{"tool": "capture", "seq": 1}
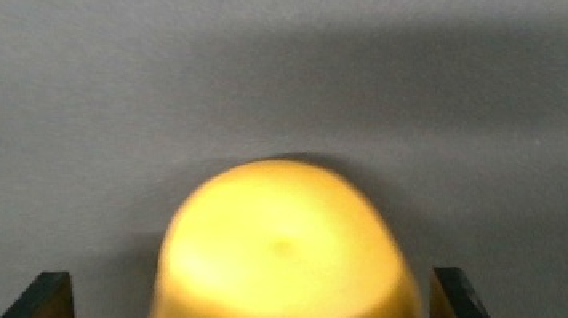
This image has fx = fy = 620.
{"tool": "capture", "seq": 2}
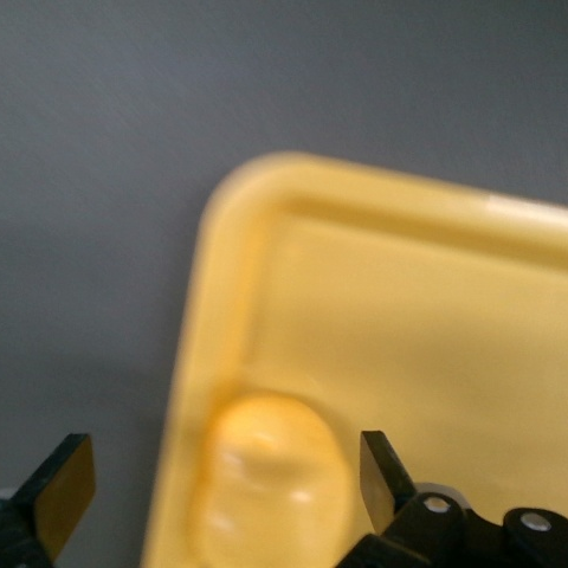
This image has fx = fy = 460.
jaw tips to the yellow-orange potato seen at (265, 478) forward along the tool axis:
3.2 cm
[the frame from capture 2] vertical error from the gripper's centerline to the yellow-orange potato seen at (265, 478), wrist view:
down by 2.3 cm
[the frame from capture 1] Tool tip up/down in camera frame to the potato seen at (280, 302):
up
